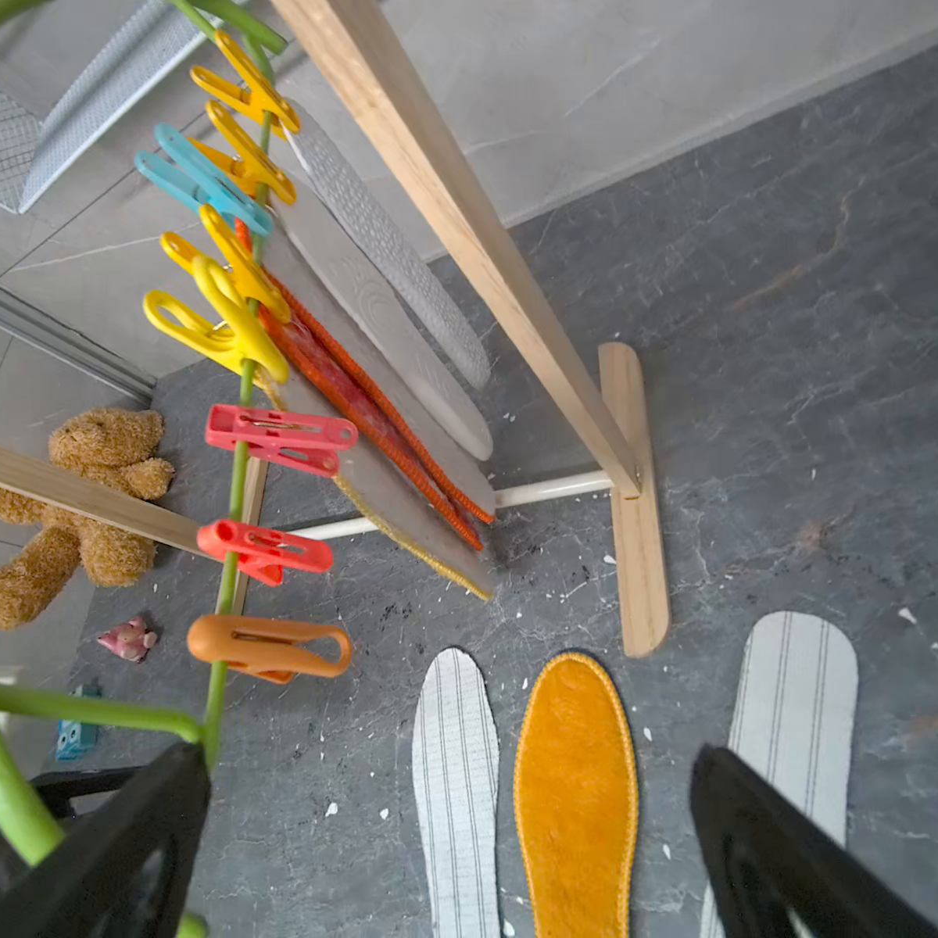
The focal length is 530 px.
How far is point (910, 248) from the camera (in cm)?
34.7
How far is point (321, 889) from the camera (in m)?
0.40
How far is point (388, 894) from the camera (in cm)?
37.8
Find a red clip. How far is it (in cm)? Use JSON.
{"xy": [273, 552], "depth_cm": 19.4}
